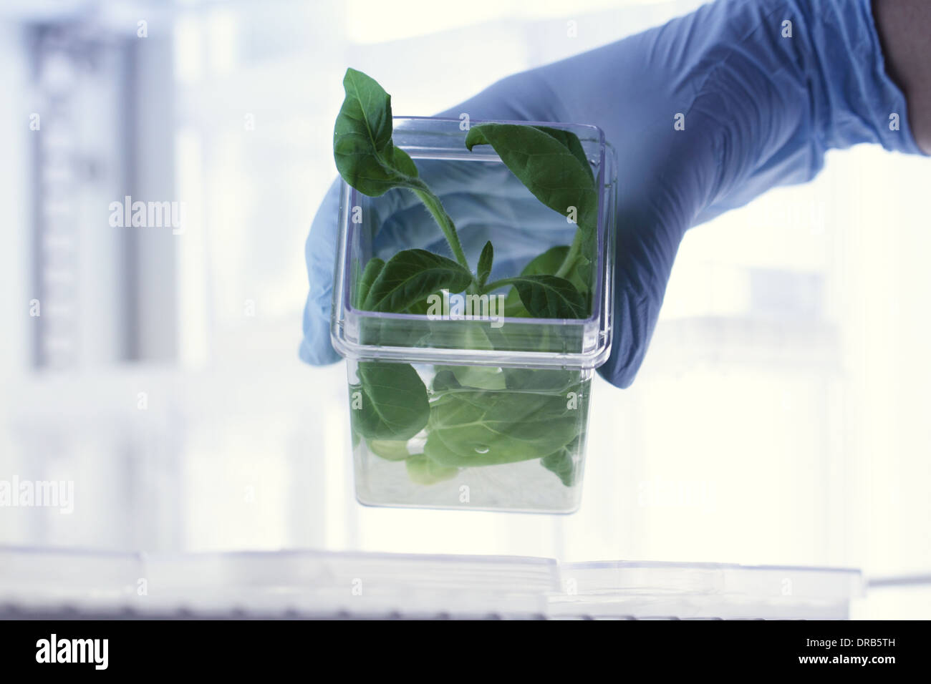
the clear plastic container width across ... 8.0 cm
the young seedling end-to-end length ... 11.2 cm
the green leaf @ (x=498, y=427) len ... 4.4 cm
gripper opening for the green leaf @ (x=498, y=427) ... 2.0 cm
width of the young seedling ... 6.4 cm
